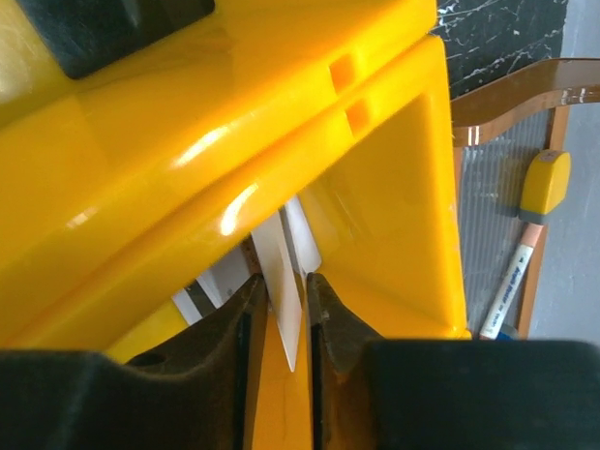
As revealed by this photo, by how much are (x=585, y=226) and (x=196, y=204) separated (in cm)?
48.6

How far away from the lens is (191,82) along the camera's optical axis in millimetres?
83

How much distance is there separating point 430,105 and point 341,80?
34mm

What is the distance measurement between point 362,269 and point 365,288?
1.0cm

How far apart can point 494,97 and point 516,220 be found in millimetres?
135

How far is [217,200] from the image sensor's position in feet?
0.222

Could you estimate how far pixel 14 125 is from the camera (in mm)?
105

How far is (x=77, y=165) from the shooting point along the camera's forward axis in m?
0.068

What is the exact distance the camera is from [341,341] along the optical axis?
0.277 feet

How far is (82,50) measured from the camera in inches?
4.66

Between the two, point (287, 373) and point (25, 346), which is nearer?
point (25, 346)

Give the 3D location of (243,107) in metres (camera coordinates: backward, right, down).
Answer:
(-0.067, -0.009, -0.018)

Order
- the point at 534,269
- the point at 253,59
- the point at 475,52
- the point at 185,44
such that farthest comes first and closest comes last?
1. the point at 534,269
2. the point at 475,52
3. the point at 185,44
4. the point at 253,59

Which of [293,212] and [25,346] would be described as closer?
[25,346]

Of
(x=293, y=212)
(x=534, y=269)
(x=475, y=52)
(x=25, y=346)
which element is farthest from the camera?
(x=534, y=269)

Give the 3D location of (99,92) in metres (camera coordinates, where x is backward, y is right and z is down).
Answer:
(-0.102, -0.049, -0.032)

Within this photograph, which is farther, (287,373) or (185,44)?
(287,373)

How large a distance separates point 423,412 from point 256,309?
0.303ft

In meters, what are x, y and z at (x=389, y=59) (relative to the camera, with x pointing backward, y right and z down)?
(-0.084, 0.018, -0.033)

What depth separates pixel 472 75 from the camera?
0.268 m

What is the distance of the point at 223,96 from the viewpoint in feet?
0.228

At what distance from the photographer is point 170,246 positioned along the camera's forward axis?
0.064 meters

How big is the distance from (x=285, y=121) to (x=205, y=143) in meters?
0.015
